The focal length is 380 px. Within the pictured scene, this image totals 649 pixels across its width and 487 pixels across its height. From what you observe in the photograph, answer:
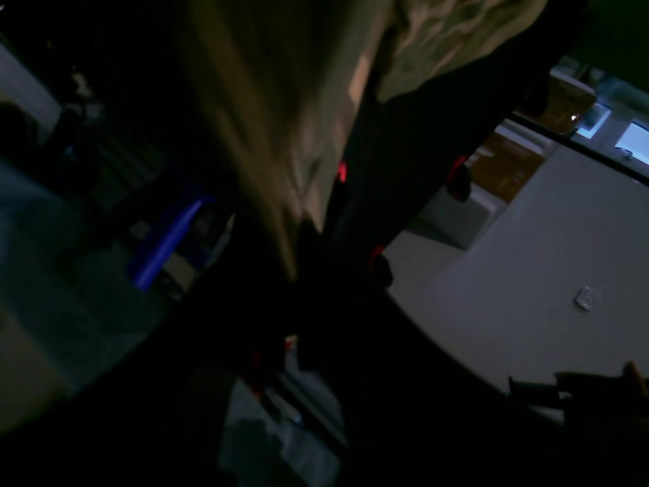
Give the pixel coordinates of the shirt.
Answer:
(283, 113)

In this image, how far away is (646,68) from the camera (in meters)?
0.783

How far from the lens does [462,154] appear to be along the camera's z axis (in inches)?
23.57

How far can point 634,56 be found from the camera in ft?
2.551

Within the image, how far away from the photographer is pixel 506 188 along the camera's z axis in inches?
76.54

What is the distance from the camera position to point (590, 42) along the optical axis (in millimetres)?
798
